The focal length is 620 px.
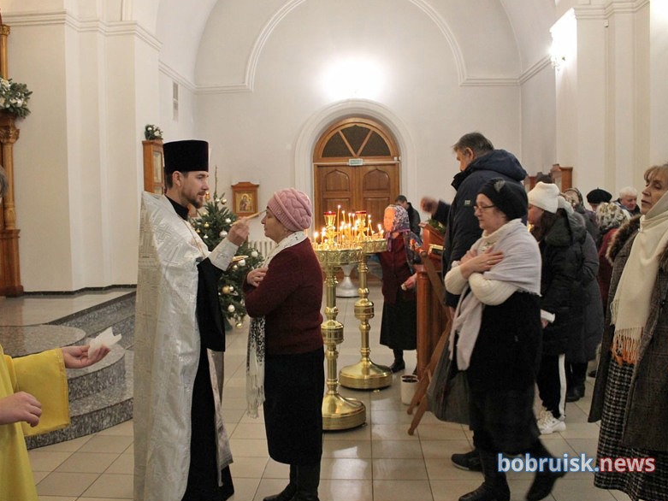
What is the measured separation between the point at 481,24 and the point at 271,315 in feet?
39.5

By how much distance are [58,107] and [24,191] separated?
132 centimetres

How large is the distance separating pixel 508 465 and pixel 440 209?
6.66 feet

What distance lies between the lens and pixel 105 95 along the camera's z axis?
960cm

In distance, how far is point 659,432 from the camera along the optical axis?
2772mm

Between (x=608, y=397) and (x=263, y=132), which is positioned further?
(x=263, y=132)

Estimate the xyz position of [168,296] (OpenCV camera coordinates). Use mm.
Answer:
(-767, 211, 2857)

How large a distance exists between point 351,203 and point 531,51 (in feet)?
16.3

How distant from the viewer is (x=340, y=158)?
47.2 ft

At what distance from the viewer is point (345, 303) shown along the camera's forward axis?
11.8m

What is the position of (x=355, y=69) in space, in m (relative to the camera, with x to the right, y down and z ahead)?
(0.47, -3.99, 13.77)

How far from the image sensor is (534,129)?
1261 cm

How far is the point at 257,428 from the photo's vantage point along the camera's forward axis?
16.3ft

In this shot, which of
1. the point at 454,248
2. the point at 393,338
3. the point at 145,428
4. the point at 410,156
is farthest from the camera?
the point at 410,156

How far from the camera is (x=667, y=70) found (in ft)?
29.3

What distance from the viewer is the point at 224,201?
8.44 metres

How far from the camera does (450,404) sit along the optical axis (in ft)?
11.3

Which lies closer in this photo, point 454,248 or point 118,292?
point 454,248

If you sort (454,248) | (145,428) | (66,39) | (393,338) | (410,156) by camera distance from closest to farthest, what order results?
(145,428)
(454,248)
(393,338)
(66,39)
(410,156)

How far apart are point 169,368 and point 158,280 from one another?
41cm

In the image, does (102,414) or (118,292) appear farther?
(118,292)

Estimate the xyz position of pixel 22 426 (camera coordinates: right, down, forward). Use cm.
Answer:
(-104, 59, 205)

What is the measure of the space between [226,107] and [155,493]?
12.1m
